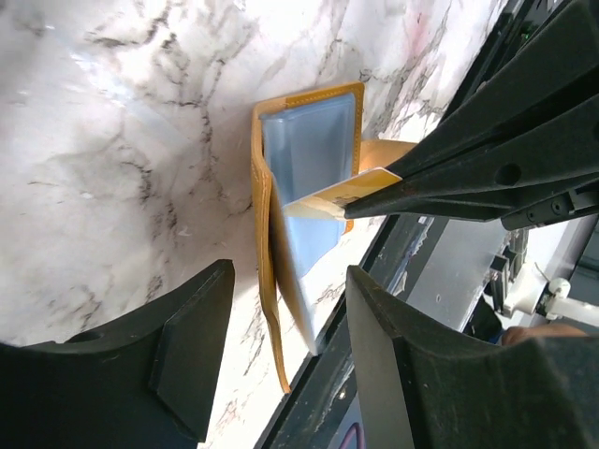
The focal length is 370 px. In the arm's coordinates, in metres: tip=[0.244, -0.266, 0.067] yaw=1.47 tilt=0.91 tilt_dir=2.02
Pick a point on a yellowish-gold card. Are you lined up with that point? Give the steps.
Yellowish-gold card: at (325, 205)
Going straight down, the gripper lands at: (210, 235)
Offset right in the picture: about 0.041 m
Offset up in the picture: about 0.014 m
Picture right, in the arm's axes = (cos(yaw), sin(yaw)) = (cos(1.47), sin(1.47)) = (0.101, 0.995)
Picture up, in the arm's axes = (-sin(yaw), cos(yaw)) = (-0.995, 0.101)
Move = offset right * picture right + offset up * picture up = 0.041 * (0.101, 0.995) + 0.014 * (-0.995, 0.101) = (-0.010, 0.042) m
Target = tip + move = (0.244, -0.266) + (-0.010, 0.042) = (0.234, -0.224) m
Length of the move = sqrt((-0.010)^2 + 0.042^2) = 0.043 m
Lined up (within 0.02 m)? 0.043 >= 0.02, so no
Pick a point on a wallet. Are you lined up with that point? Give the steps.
Wallet: at (309, 149)
Going straight down, the gripper lands at: (210, 235)
Offset right in the picture: about 0.054 m
Offset up in the picture: about 0.036 m
Picture right, in the arm's axes = (cos(yaw), sin(yaw)) = (cos(1.47), sin(1.47)) = (0.101, 0.995)
Picture up, in the arm's axes = (-sin(yaw), cos(yaw)) = (-0.995, 0.101)
Move = offset right * picture right + offset up * picture up = 0.054 * (0.101, 0.995) + 0.036 * (-0.995, 0.101) = (-0.030, 0.057) m
Target = tip + move = (0.244, -0.266) + (-0.030, 0.057) = (0.214, -0.209) m
Length of the move = sqrt((-0.030)^2 + 0.057^2) = 0.064 m
Lined up (within 0.02 m)? 0.064 >= 0.02, so no
